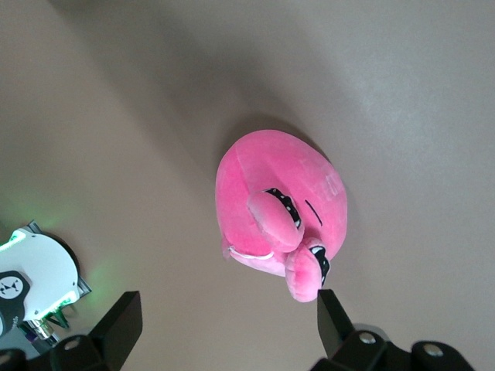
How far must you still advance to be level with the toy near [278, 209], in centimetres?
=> ~9.1 cm
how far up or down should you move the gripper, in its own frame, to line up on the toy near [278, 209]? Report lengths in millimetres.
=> up: 30 mm
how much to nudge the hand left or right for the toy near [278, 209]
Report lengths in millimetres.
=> right: 36 mm
